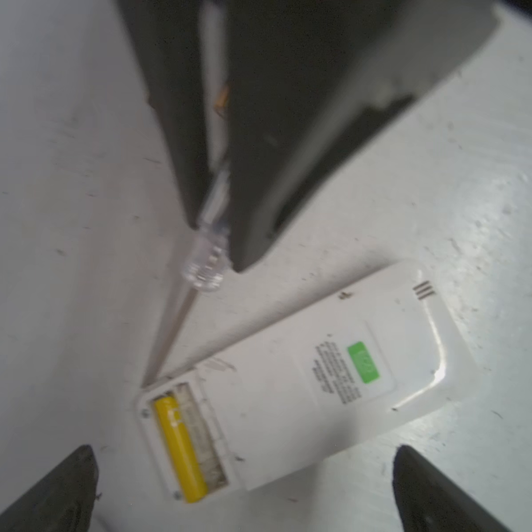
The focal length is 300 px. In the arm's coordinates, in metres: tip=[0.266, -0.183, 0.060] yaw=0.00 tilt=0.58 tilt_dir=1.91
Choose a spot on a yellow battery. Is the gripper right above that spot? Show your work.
Yellow battery: at (193, 486)
Spot straight below the gripper: (253, 423)
Offset right in the picture ≈ -0.029 m
Offset up in the picture ≈ -0.030 m
Picture right, in the arm's axes = (cos(yaw), sin(yaw)) = (cos(0.00), sin(0.00)) = (1.000, 0.000)
Picture up, in the arm's axes = (-sin(yaw), cos(yaw)) = (0.000, 1.000)
Move = offset right × picture right + offset up × picture up = -0.029 × (1.000, 0.000) + (-0.030) × (0.000, 1.000) = (-0.029, -0.030) m
Target = tip + move = (0.266, -0.183) + (-0.029, -0.030) = (0.237, -0.213) m
Distance to move = √((-0.029)² + (-0.030)²) = 0.042 m
Lined up (within 0.02 m)? 0.042 ≥ 0.02, so no
